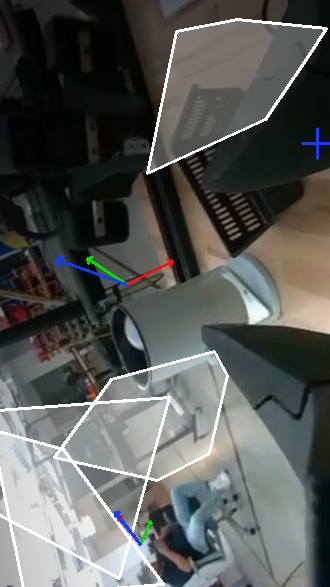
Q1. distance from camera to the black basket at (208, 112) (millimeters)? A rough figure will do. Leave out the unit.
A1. 437

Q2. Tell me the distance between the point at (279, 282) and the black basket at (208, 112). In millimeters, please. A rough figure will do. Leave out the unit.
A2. 212

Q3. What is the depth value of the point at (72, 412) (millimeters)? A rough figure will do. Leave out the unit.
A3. 4529

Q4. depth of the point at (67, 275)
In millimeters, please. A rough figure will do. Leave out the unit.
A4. 1107

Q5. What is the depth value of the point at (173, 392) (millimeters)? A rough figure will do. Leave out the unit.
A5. 4295

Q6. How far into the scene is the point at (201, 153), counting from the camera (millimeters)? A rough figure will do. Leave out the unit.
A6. 510

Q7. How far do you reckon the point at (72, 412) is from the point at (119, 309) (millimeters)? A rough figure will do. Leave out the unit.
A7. 4310

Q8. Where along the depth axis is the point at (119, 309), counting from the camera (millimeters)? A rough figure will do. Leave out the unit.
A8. 517

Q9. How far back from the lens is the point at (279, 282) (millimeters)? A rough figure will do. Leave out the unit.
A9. 517

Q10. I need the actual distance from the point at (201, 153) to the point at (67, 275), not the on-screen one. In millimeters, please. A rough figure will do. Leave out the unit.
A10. 678

